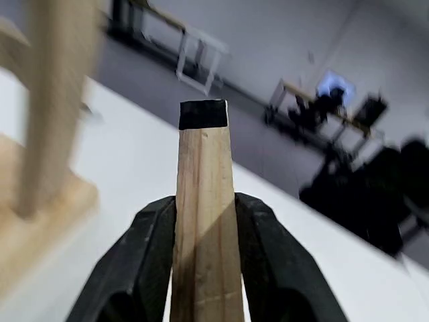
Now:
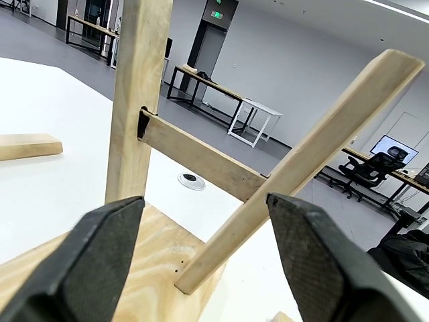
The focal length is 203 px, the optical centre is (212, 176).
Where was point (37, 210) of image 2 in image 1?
out of view
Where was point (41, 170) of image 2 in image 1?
out of view
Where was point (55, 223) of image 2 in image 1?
out of view
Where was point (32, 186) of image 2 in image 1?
out of view
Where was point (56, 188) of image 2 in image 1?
out of view
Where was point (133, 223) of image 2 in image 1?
on the gripper
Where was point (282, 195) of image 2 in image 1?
on the gripper
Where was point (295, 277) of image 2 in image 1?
on the gripper
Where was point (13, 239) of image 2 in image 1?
out of view
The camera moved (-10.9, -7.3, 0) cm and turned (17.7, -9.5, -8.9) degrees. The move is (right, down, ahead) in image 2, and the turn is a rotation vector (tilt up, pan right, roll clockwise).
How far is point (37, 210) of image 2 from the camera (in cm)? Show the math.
In image 1: out of view, so can't triangulate
Estimated depth ≈ 21.6 cm
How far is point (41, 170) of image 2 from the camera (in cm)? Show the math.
In image 1: out of view, so can't triangulate
Estimated depth ≈ 26.6 cm
